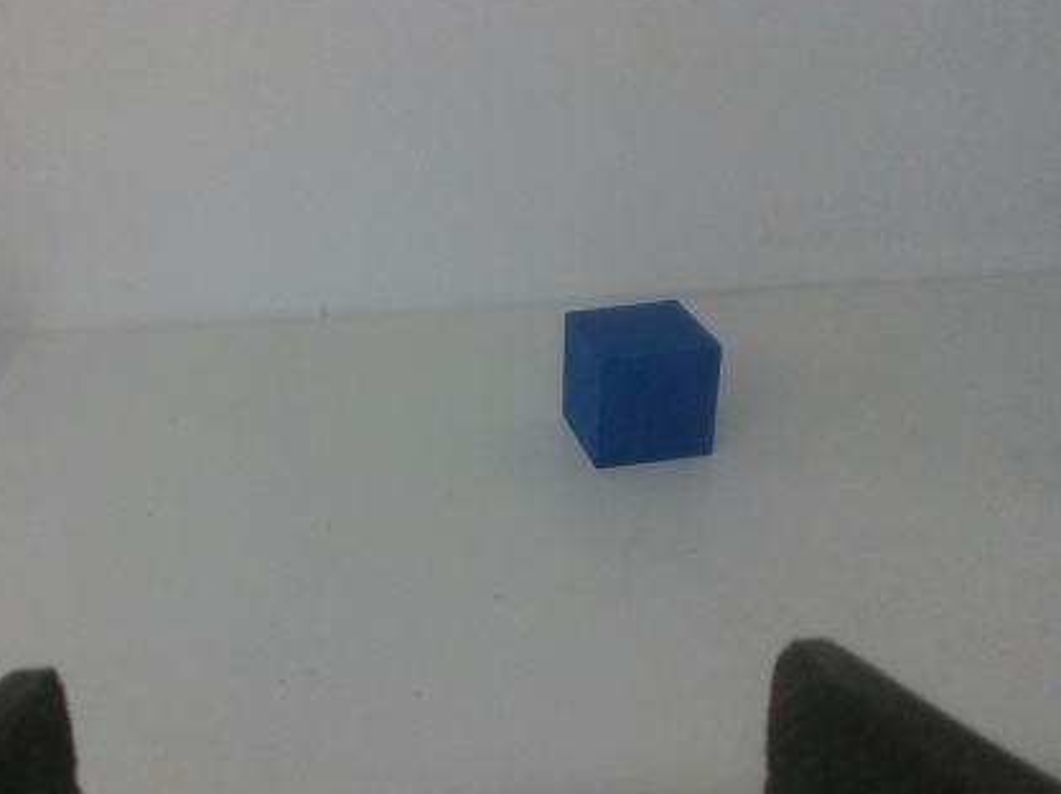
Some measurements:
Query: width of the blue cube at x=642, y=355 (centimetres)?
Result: 6.5 cm.
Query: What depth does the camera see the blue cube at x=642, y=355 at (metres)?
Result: 0.458 m.
